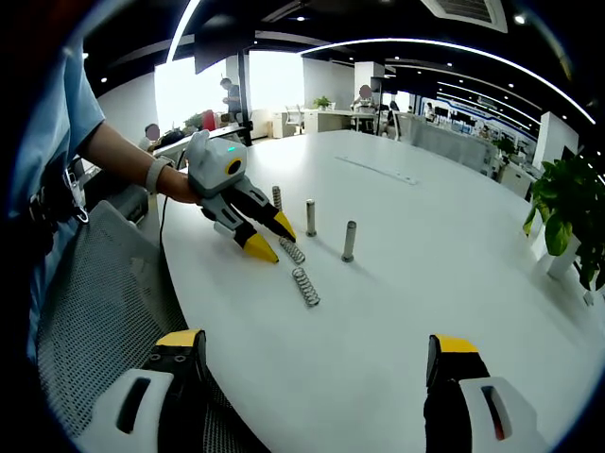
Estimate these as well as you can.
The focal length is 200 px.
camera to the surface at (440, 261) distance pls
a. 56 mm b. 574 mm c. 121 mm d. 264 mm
d

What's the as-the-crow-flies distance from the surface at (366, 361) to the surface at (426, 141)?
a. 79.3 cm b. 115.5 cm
b

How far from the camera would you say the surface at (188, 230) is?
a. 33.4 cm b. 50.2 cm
a

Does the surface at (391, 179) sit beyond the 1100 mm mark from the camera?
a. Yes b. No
b

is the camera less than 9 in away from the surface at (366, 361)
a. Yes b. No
a

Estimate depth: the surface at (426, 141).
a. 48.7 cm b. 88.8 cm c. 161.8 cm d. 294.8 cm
b

